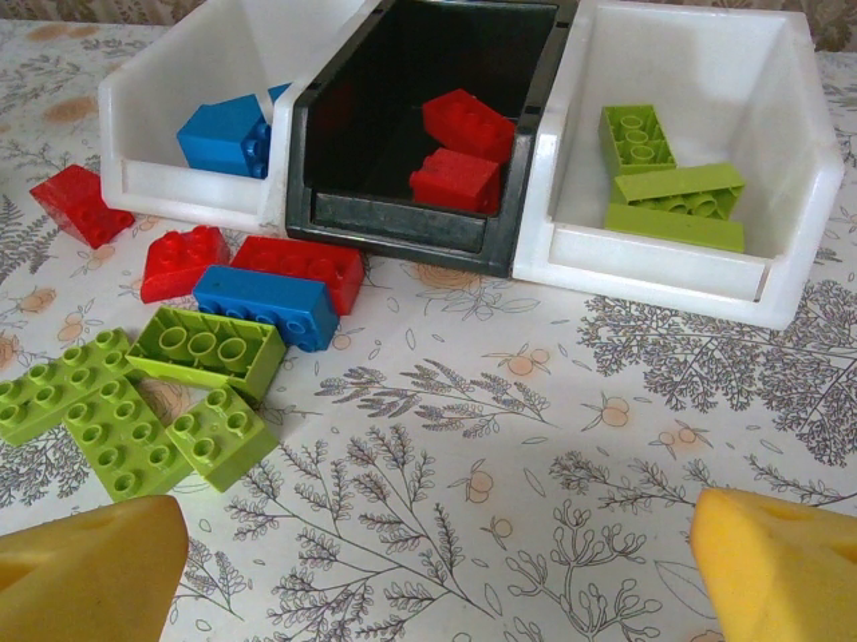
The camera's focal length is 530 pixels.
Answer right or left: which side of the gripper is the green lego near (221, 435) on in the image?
left
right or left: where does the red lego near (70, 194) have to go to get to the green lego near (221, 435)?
right
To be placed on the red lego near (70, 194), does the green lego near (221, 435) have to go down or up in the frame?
up
